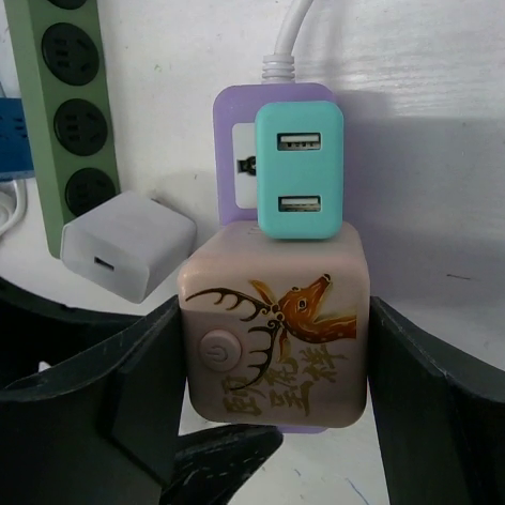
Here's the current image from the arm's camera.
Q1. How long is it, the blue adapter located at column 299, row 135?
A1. 3.9 cm.

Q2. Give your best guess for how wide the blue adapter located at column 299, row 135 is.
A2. 2.5 cm.

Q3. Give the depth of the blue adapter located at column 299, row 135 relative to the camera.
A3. 12.0 cm.

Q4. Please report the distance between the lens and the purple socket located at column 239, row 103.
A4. 15.2 cm.

